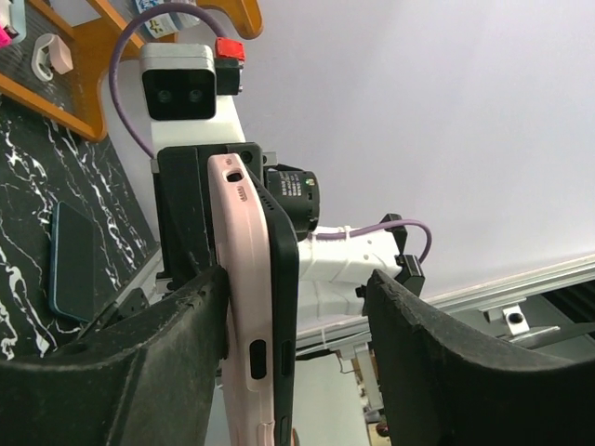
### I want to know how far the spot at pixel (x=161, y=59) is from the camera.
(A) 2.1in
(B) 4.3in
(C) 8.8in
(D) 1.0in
(C) 8.8in

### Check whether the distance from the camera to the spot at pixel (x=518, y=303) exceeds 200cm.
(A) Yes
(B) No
(B) No

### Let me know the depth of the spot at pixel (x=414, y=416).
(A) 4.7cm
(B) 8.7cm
(B) 8.7cm

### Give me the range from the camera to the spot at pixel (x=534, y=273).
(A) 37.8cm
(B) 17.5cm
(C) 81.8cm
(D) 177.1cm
(C) 81.8cm

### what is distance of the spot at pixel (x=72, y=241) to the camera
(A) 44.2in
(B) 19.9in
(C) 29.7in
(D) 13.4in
(B) 19.9in

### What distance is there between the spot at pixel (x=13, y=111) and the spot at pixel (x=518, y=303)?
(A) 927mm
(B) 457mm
(A) 927mm

